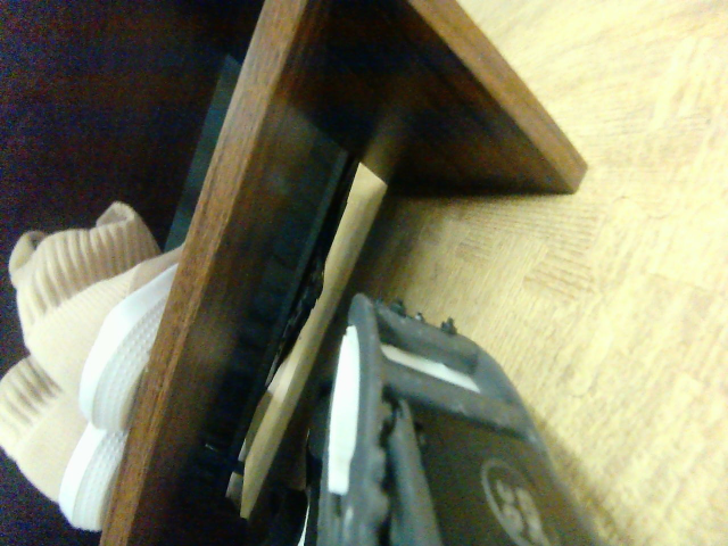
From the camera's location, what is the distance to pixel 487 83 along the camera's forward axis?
10.0cm

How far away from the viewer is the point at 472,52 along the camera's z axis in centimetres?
9.6

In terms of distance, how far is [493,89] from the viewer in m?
0.101

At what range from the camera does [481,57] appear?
3.83 inches

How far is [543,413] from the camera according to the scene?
0.099 meters
